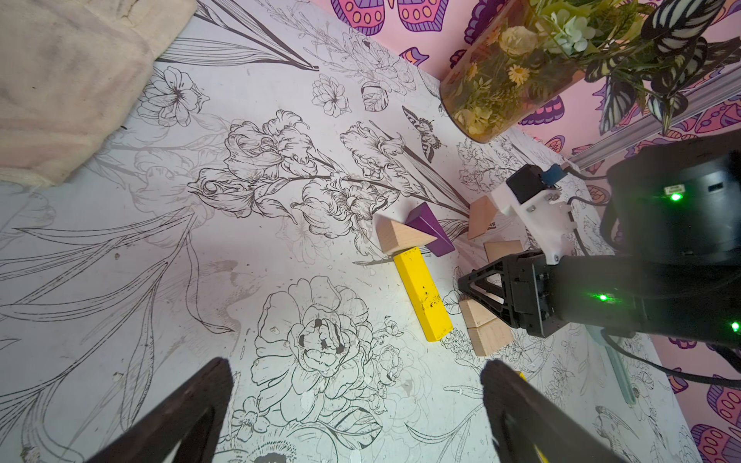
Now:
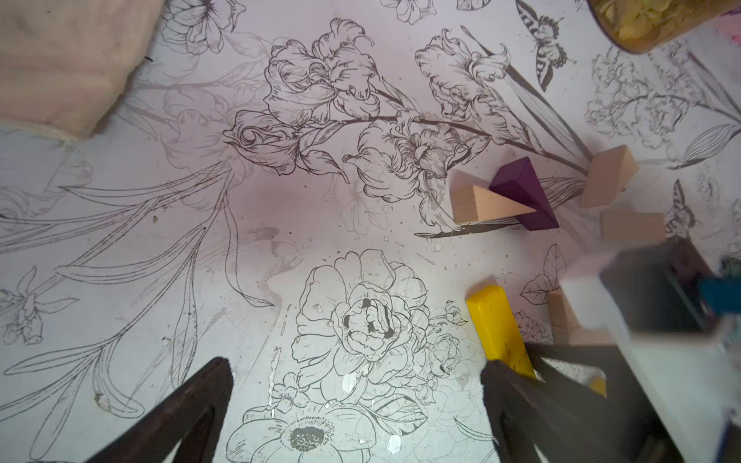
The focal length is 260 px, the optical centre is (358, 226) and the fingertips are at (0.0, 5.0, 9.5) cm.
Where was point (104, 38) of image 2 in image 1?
[88, 109]
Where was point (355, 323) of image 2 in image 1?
[309, 342]
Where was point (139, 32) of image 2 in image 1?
[120, 107]
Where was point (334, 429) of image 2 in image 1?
[295, 452]
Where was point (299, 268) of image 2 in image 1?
[256, 295]
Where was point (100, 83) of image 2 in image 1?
[81, 141]
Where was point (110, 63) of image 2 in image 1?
[93, 127]
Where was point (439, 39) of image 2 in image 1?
[355, 127]
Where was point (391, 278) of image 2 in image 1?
[337, 299]
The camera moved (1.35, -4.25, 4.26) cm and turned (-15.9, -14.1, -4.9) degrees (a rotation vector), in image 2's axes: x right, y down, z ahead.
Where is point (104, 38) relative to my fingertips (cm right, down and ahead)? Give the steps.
Same point in image 1: (88, 109)
Lens distortion: small
Without the rotation = (88, 109) rotated by (15.9, 14.1, 4.9) degrees = (176, 23)
Parallax in x = 176 - 104 = 72 px
Pixels from centre = 176 - 358 = -182 px
Depth = (focal length * move right - pixels from centre * move ahead) / parallax = (260 * 1.35 - (-182) * 4.26) / 72 = (351 - (-775.32)) / 72 = 1126.32 / 72 = 15.6 cm
Right of the camera: about -15.3 cm
Down from the camera: about -10.6 cm
From the fingertips = (right, down, depth) - fingertips = (-15.3, -10.6, 15.6) - (0.0, 5.0, 9.5) = (-15.3, -15.6, 6.1) cm
Would closing now pinch that exact spot? no
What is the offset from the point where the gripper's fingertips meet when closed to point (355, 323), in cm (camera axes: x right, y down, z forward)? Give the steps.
Same point in image 1: (309, 342)
Lens distortion: small
Without the rotation = (309, 342) rotated by (15.9, 14.1, 4.9) degrees = (369, 260)
Parallax in y = 260 - 323 = -63 px
Pixels from centre = 260 - 226 = 34 px
Depth = (focal length * move down - pixels from centre * move ahead) / parallax = (260 * (-4.25) - 34 * 4.26) / (-63) = (-1105 - 144.84) / (-63) = -1249.84 / (-63) = 19.8 cm
Right of the camera: about -0.2 cm
Down from the camera: about 6.9 cm
From the fingertips = (right, down, depth) - fingertips = (-0.2, 6.9, 19.8) - (0.0, 5.0, 9.5) = (-0.2, 1.9, 10.3) cm
Would closing now pinch that exact spot? no
